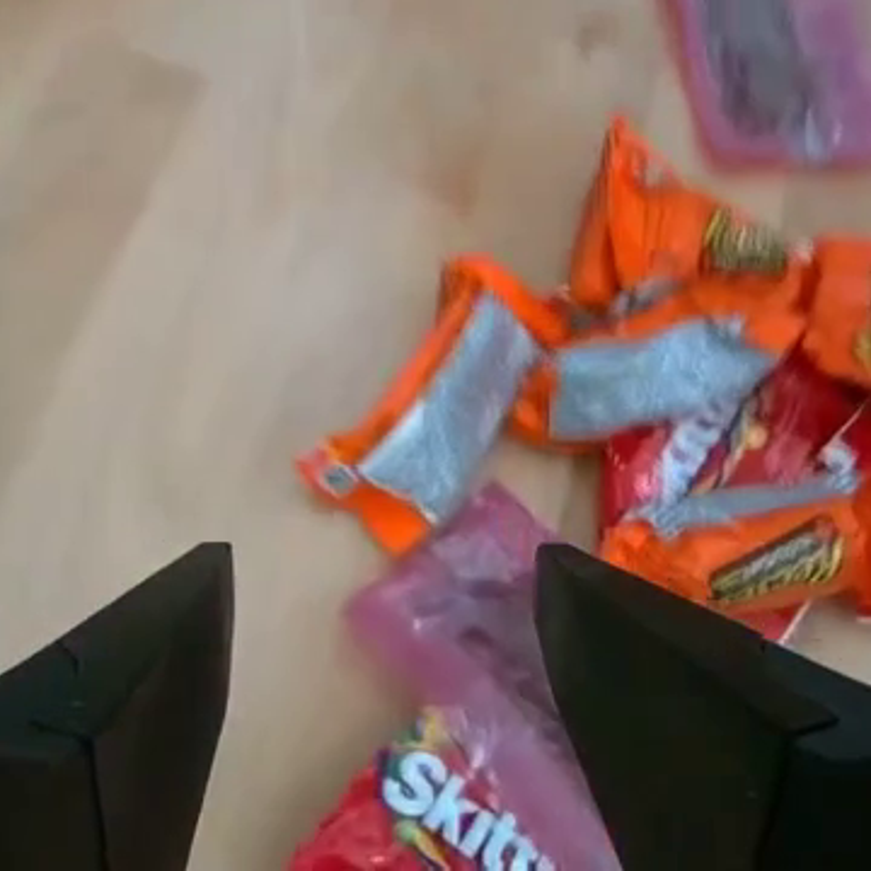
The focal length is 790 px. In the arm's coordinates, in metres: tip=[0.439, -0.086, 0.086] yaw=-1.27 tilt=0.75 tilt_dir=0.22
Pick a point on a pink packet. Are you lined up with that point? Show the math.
Pink packet: at (446, 610)
Where the gripper would land if lowered vertically: (342, 663)
Error right in the picture ≈ 0.025 m
Error up in the picture ≈ 0.012 m
Picture right, in the arm's axes = (cos(yaw), sin(yaw)) = (cos(-1.27), sin(-1.27)) = (0.296, -0.955)
Picture up, in the arm's axes = (-sin(yaw), cos(yaw)) = (0.955, 0.296)
Move = error right · picture right + error up · picture up = 0.025 · (0.296, -0.955) + 0.012 · (0.955, 0.296) = (0.019, -0.020) m
Goal = tip + move = (0.439, -0.086) + (0.019, -0.020) = (0.458, -0.106) m
Length of the move = √(0.019² + (-0.020)²) = 0.028 m
Lined up (within 0.02 m)? 0.028 ≥ 0.02, so no
